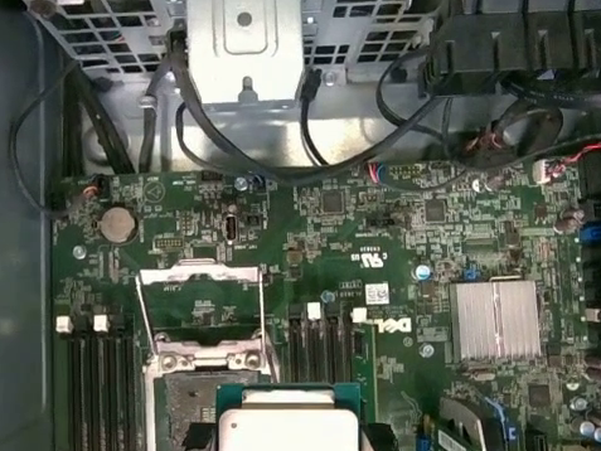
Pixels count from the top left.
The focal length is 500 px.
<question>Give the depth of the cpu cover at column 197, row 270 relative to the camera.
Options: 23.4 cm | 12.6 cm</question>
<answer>23.4 cm</answer>
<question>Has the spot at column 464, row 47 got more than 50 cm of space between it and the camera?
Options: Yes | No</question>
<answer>No</answer>
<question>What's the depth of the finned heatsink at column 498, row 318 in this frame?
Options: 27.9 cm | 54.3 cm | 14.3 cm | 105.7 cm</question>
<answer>27.9 cm</answer>
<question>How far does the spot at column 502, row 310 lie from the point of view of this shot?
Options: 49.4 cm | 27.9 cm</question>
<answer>27.9 cm</answer>
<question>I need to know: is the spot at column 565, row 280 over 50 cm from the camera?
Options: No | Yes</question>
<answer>No</answer>
